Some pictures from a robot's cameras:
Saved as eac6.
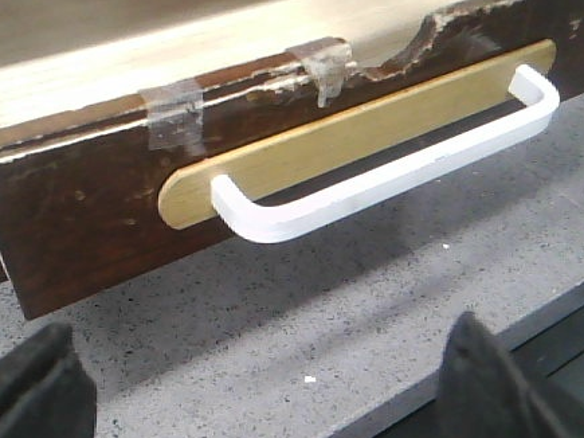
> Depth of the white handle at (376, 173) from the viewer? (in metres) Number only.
0.247
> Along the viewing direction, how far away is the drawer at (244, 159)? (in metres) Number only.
0.239
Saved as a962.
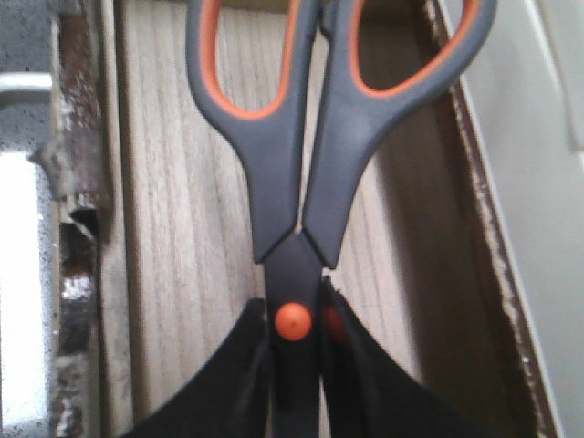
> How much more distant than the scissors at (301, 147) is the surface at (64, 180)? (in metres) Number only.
0.030
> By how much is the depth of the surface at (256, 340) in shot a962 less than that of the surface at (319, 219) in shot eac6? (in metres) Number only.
0.147
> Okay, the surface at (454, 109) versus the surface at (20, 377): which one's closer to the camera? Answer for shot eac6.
surface at (20, 377)
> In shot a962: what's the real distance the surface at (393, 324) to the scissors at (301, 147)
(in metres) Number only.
0.157
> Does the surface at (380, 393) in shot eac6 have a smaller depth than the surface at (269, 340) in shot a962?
no
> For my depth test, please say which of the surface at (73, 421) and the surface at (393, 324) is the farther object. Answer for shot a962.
surface at (393, 324)
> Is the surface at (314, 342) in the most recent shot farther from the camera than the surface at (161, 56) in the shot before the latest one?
no
